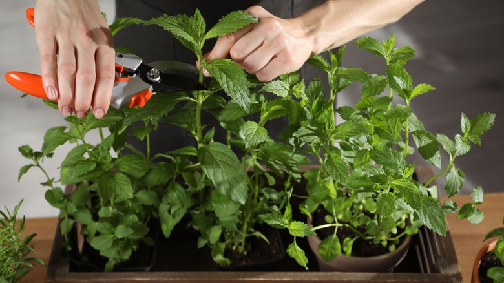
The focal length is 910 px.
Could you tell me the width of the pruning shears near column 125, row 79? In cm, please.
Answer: 5.1 centimeters.
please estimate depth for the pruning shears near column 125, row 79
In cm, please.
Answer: 86.9 centimeters.
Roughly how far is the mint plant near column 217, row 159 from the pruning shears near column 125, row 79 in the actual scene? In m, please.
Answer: 0.117 meters.
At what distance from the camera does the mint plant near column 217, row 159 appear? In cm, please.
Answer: 88.1 centimeters.
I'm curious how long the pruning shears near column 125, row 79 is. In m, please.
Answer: 0.192 meters.
